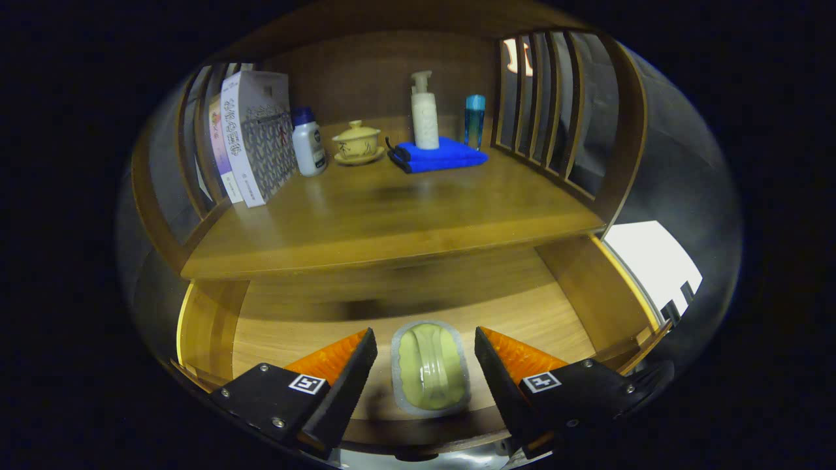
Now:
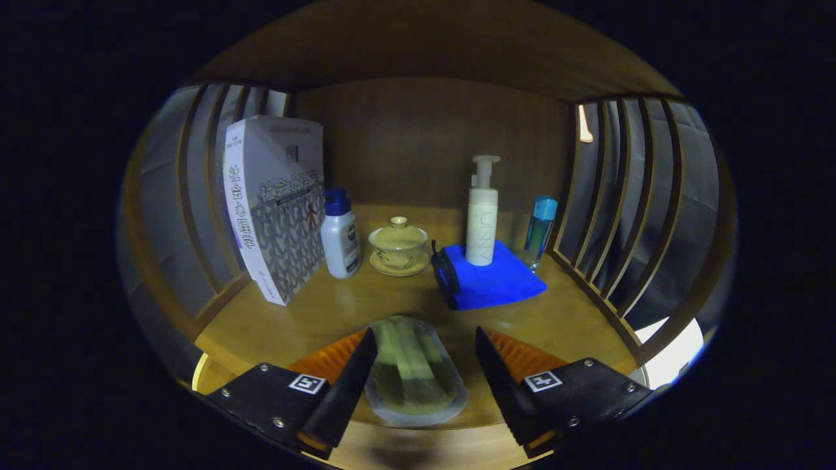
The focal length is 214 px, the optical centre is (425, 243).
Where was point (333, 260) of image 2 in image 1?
[303, 159]
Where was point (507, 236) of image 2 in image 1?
[452, 133]
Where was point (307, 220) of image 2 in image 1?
[279, 138]
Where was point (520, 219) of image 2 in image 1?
[461, 122]
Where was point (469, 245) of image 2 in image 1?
[416, 135]
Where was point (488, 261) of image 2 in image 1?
[435, 145]
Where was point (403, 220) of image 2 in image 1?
[359, 122]
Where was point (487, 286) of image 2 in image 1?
[435, 155]
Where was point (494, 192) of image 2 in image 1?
[430, 94]
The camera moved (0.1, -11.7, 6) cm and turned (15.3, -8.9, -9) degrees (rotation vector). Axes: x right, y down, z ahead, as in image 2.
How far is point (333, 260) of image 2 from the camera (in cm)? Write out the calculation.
Match in image 1: (303, 159)
Lens distortion: too large to triangulate
Depth by eye ≈ 26.8 cm
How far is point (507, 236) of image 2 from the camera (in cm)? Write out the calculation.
Match in image 1: (452, 133)
Lens distortion: too large to triangulate
Depth by eye ≈ 38.8 cm
